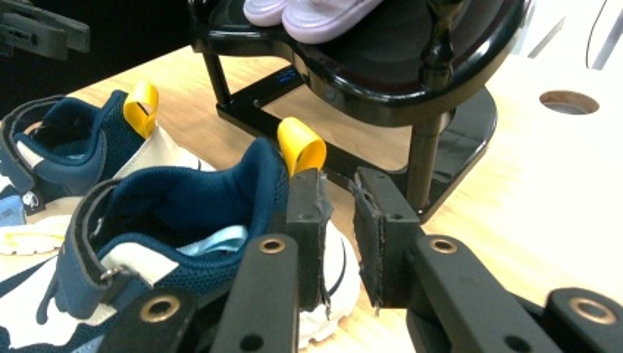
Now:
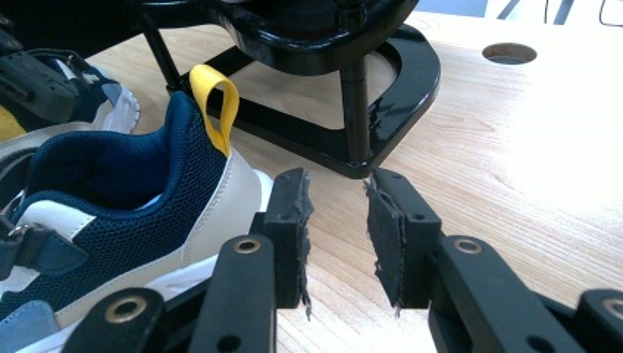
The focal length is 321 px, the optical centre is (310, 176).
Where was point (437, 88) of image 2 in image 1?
[493, 135]
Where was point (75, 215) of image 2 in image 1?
[161, 261]
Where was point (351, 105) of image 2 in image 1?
[419, 156]
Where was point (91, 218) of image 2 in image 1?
[175, 265]
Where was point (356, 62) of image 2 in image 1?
[433, 118]
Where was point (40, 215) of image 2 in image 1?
[127, 258]
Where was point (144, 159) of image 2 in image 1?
[213, 196]
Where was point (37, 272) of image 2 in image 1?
[114, 310]
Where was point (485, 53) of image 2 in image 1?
[542, 99]
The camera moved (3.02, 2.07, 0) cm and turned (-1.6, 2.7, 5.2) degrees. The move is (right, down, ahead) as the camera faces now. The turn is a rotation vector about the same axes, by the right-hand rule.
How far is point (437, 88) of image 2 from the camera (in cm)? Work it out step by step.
Match in image 1: (493, 135)
Lens distortion: small
Corrected for the turn = (493, 135) rotated by (1.6, -2.7, -5.2) degrees = (470, 112)
Shift in x = 470 - 437 = 33 px
Pixels from centre = 470 - 310 = 160 px
Depth = (focal length * move right - pixels from centre * move ahead) / shift = (321 * 3.02 - 160 * 0) / 33 = (969.42 - 0) / 33 = 969.42 / 33 = 29.4 cm
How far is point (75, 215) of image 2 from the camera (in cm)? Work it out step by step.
Match in image 1: (161, 261)
Lens distortion: small
Corrected for the turn = (161, 261) rotated by (1.6, -2.7, -5.2) degrees = (152, 267)
Shift in x = 152 - 75 = 77 px
Pixels from centre = 152 - 310 = -158 px
Depth = (focal length * move right - pixels from centre * move ahead) / shift = (321 * 3.02 - (-158) * 0) / 77 = (969.42 - 0) / 77 = 969.42 / 77 = 12.6 cm
